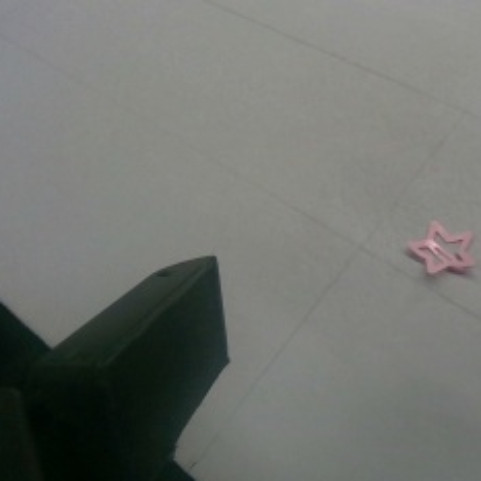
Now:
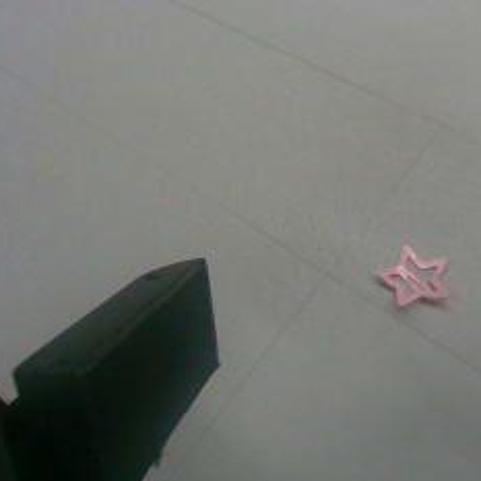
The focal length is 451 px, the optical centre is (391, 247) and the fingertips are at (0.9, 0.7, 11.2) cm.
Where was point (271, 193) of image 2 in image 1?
[305, 174]
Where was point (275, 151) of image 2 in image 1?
[308, 137]
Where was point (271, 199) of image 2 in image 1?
[306, 180]
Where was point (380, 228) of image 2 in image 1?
[409, 205]
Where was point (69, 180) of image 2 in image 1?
[115, 166]
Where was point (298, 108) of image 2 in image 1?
[328, 97]
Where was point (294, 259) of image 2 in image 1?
[328, 234]
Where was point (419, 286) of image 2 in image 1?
[446, 257]
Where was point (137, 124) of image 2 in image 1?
[178, 114]
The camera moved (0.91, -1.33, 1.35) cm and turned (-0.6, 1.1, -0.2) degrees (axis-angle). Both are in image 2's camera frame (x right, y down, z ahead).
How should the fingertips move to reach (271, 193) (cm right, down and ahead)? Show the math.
Match in image 1: (305, 174)
Lens distortion: small
With the camera's turn undone = (305, 174) rotated by (0.6, -1.1, 0.2) degrees = (296, 169)
Disparity in x = 296 - 271 = 25 px
Pixels from centre = 296 - 391 = -95 px
Depth = (focal length * move right - pixels from centre * move ahead) / disparity = (451 * 0.91 - (-95) * 1.35) / 25 = (410.41 - (-128.25)) / 25 = 538.66 / 25 = 21.5 cm
Right of the camera = (x - centre x) * depth / focal length = (271 - 391) * 21.5 / 451 = -5.7 cm
Down from the camera = (y - centre y) * depth / focal length = (193 - 247) * 21.5 / 451 = -2.6 cm
Offset = (right, down, depth) - fingertips = (-5.7, -2.6, 21.5) - (0.9, 0.7, 11.2) = (-6.6, -3.3, 10.3) cm
Would closing now pinch that exact spot? no
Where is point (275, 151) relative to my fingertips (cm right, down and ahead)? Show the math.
Match in image 1: (308, 137)
Lens distortion: small
With the camera's turn undone = (308, 137) rotated by (0.6, -1.1, 0.2) degrees = (299, 131)
Disparity in x = 299 - 275 = 24 px
Pixels from centre = 299 - 391 = -92 px
Depth = (focal length * move right - pixels from centre * move ahead) / disparity = (451 * 0.91 - (-92) * 1.35) / 24 = (410.41 - (-124.2)) / 24 = 534.61 / 24 = 22.3 cm
Right of the camera = (x - centre x) * depth / focal length = (275 - 391) * 22.3 / 451 = -5.7 cm
Down from the camera = (y - centre y) * depth / focal length = (151 - 247) * 22.3 / 451 = -4.7 cm
Offset = (right, down, depth) - fingertips = (-5.7, -4.7, 22.3) - (0.9, 0.7, 11.2) = (-6.6, -5.4, 11.1) cm
Would closing now pinch that exact spot? no
